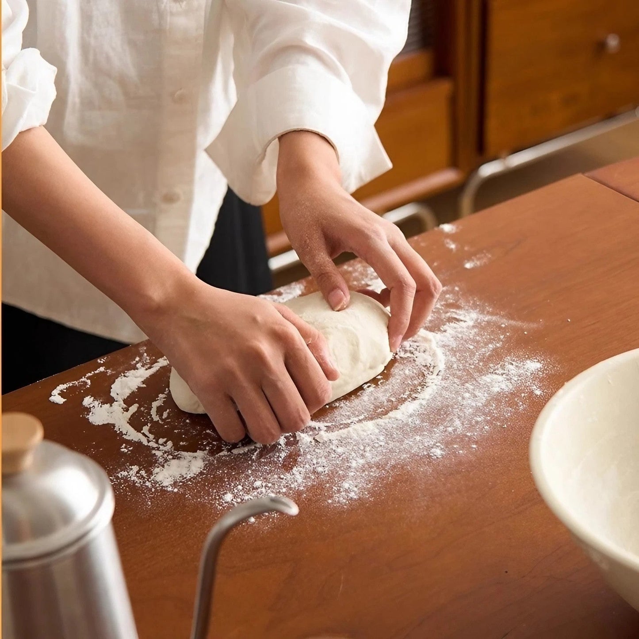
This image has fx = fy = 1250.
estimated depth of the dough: 102 centimeters
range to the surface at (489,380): 98 centimeters
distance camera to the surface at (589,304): 104 centimeters
